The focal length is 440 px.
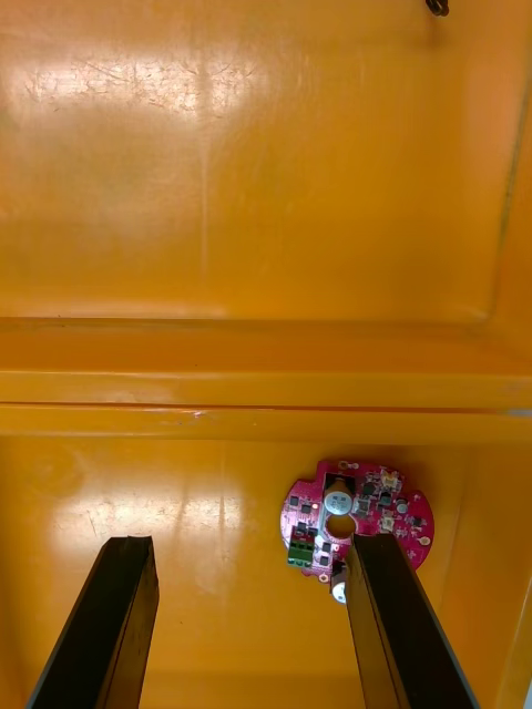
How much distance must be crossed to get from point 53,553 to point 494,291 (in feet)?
1.025

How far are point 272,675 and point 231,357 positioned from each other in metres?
0.265

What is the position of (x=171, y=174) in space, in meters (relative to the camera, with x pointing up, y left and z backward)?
(0.084, 0.042, -0.214)

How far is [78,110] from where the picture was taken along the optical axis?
20.6 cm

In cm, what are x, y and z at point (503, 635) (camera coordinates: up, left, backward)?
(-15.3, -13.0, -22.6)

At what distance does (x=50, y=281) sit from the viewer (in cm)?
23.1

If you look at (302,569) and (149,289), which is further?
(302,569)

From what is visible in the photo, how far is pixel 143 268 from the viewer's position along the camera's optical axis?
228mm

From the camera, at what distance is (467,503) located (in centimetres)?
26.0

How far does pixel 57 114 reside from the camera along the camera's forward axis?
0.679ft

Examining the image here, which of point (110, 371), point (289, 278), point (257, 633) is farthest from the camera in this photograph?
point (257, 633)

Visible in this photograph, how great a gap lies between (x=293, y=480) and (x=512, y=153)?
210 mm

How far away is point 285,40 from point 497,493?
24.9 cm

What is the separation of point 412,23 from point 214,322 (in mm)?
167

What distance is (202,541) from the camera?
0.915 feet

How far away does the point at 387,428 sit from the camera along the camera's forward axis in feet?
0.597

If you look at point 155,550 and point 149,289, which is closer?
point 149,289

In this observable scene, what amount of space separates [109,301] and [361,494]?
18.1 cm

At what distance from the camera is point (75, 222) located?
222mm

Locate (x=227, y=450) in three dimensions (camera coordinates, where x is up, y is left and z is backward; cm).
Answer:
(-6.3, 1.6, -25.9)

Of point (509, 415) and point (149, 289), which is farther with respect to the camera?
point (149, 289)

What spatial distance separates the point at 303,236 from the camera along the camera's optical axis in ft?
0.729

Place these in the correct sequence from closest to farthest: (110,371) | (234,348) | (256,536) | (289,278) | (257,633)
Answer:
1. (110,371)
2. (234,348)
3. (289,278)
4. (256,536)
5. (257,633)
